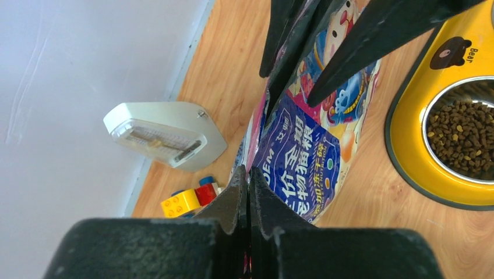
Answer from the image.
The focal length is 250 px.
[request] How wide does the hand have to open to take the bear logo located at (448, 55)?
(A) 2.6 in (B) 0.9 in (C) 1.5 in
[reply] C
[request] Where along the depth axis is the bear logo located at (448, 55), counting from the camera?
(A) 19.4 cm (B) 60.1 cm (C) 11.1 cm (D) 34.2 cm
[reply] D
